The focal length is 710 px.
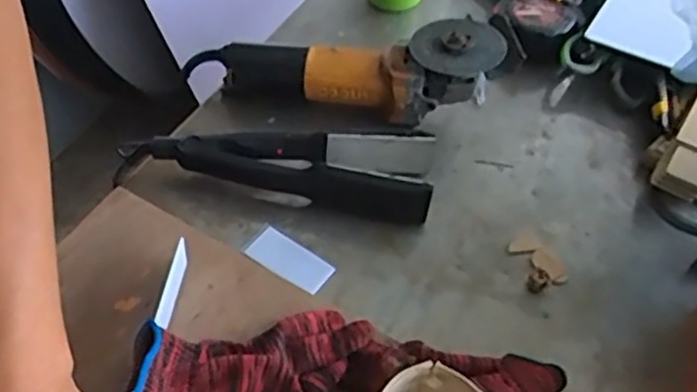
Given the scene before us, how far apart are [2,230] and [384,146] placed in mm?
387

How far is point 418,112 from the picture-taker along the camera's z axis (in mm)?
729

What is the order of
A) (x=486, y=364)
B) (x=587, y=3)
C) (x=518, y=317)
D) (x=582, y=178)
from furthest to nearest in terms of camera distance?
1. (x=587, y=3)
2. (x=582, y=178)
3. (x=518, y=317)
4. (x=486, y=364)

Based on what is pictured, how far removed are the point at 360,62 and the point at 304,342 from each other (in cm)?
30.2

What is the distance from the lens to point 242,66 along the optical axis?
2.443 feet

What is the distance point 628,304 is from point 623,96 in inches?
9.62

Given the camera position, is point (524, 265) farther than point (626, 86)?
No

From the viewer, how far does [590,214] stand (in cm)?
70.7

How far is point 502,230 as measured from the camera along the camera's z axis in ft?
2.24

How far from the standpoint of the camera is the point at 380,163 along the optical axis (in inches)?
27.43

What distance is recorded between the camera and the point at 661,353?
0.61m

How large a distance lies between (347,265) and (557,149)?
25.4 centimetres

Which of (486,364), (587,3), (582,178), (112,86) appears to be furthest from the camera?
(112,86)

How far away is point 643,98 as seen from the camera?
768mm

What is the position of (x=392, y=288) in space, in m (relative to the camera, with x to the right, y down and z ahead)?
(0.035, 0.082, 0.638)

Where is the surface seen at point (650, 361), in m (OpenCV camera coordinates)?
(0.235, 0.133, 0.603)

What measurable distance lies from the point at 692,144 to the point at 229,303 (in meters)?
0.45

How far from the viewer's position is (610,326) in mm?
621

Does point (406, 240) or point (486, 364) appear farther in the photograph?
point (406, 240)

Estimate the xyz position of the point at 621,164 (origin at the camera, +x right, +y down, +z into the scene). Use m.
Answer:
(0.261, -0.030, 0.742)

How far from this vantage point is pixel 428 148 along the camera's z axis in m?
0.69

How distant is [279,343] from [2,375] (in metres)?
0.22

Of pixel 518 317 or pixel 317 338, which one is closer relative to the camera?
pixel 317 338
